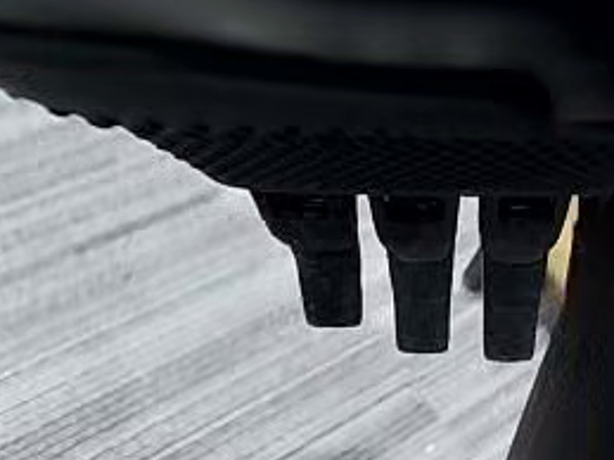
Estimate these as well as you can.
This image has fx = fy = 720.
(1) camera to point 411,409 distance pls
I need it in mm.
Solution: 584
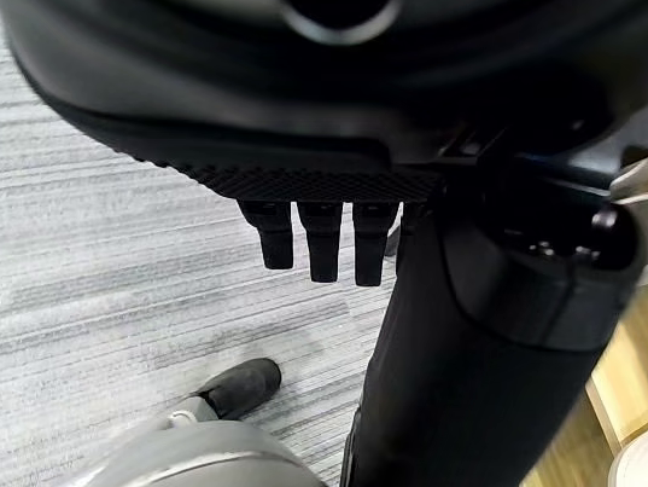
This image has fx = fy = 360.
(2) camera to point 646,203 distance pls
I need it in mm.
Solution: 309
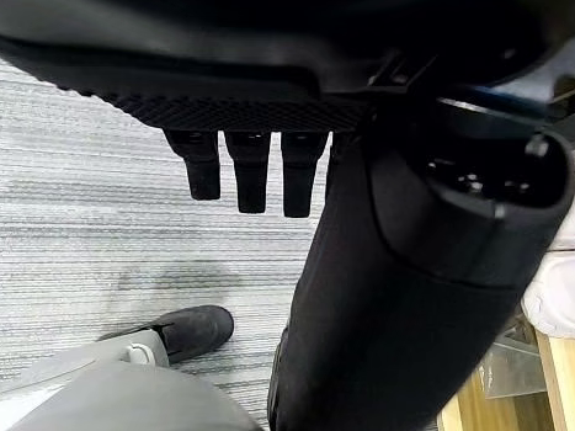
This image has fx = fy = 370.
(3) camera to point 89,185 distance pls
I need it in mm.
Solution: 532
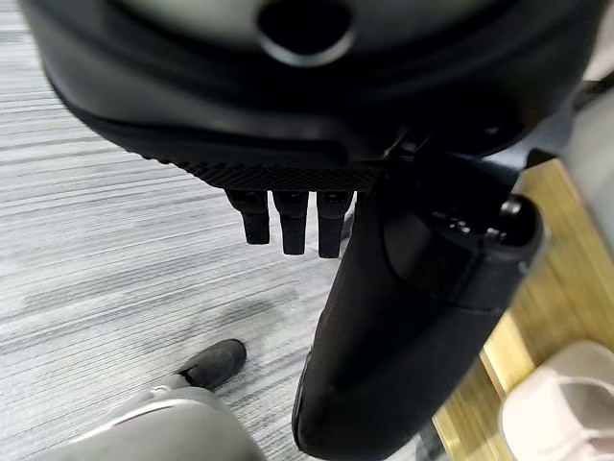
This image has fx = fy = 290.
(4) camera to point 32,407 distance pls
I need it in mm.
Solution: 434
